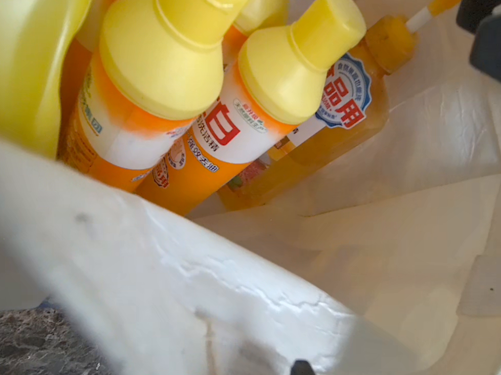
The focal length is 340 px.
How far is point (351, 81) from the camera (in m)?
0.246
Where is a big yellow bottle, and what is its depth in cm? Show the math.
Position in the image: (153, 79)
Endpoints: (99, 36), (222, 78)
Span in the image = sqrt((222 - 99)**2 + (78 - 36)**2) = 130 px
True span ~ 4.9 cm
Depth = focal length * true span / span in the image = 340 * 4.9 / 130 = 12.8 cm
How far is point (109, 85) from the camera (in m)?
0.136
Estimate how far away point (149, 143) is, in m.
0.157
